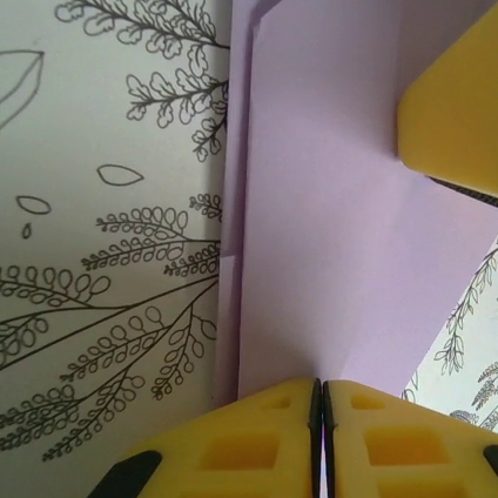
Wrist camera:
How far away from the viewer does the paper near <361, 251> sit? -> 4.2 inches.
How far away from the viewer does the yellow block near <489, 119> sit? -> 2.8 inches.
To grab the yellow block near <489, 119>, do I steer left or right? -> Right.
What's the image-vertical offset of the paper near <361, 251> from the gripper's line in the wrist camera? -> Up by 0.8 inches.
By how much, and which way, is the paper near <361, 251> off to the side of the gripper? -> Right by 0.4 inches.
